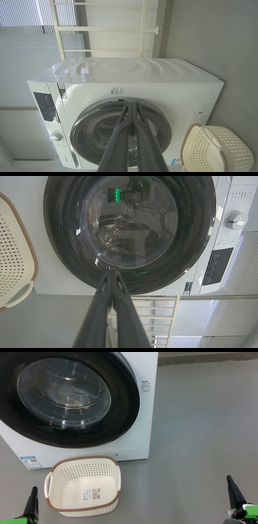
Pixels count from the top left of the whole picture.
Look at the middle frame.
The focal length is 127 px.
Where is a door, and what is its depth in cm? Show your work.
Position in the image: (61, 225)
Endpoints: (45, 227), (209, 227)
Apparent span = 209 - 45 = 164 px
Physical span ≈ 43.8 cm
Distance from the camera = focal length × physical span / apparent span = 127 × 43.8 / 164 = 33.9 cm
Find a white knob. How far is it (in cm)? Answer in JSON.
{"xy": [235, 220], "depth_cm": 31.2}
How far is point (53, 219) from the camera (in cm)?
35.1
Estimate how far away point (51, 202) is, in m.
0.331
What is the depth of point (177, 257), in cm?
36.9
